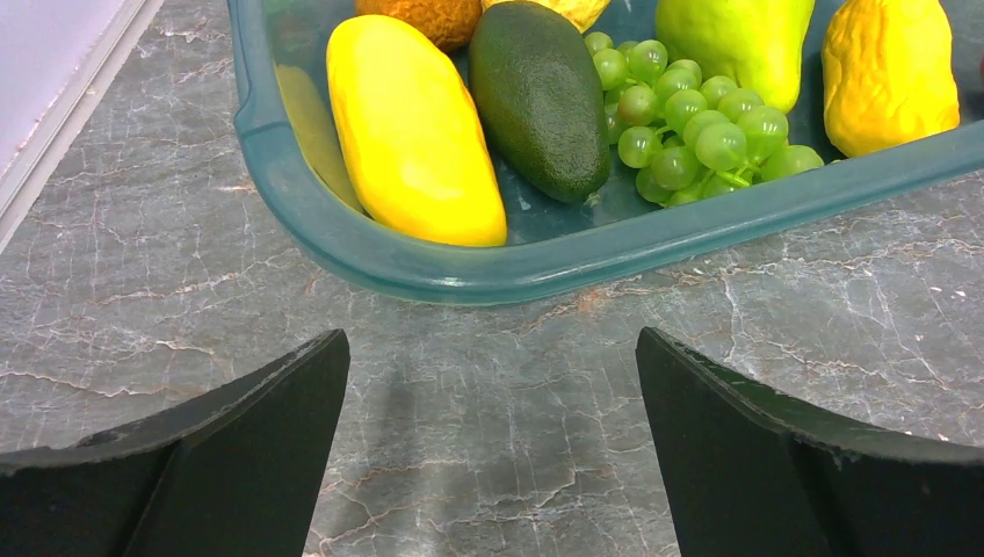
vector from the fingertips to the dark green avocado, camera axes (x right, y forward, z up), in mm?
=> (16, 55, 99)
